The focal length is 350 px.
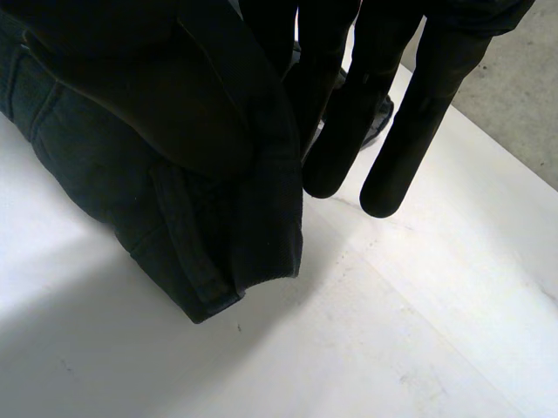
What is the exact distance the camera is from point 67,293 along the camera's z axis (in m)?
0.127

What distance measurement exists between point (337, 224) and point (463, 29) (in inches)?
6.02

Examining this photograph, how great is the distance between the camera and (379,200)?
0.396ft

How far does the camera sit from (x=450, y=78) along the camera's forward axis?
0.104m

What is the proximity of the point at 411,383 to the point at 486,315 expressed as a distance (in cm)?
10.7

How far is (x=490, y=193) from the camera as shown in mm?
410

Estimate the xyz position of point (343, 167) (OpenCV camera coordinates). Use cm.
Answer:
(2.5, -1.4, 12.8)

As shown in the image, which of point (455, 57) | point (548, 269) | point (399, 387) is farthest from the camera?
point (548, 269)

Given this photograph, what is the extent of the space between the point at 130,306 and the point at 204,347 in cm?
3.4

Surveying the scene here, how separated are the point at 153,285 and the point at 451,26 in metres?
0.138

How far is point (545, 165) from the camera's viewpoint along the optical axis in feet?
1.949

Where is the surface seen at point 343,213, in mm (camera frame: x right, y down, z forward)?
(48, 5, 243)

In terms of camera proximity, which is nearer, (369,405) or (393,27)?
(393,27)

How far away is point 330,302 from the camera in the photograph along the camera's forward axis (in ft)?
0.601

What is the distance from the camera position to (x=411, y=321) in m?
0.203

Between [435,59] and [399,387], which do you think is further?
[399,387]

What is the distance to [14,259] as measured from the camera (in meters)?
0.126

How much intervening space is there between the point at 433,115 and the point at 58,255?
0.147 m

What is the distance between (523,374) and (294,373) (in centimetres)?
17.3

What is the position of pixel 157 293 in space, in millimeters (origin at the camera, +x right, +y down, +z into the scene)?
(-49, 36, 142)

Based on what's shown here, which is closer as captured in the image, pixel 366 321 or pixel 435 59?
pixel 435 59

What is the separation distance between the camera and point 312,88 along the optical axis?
0.127 meters

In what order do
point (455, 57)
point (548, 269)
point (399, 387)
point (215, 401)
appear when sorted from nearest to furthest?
point (455, 57)
point (215, 401)
point (399, 387)
point (548, 269)
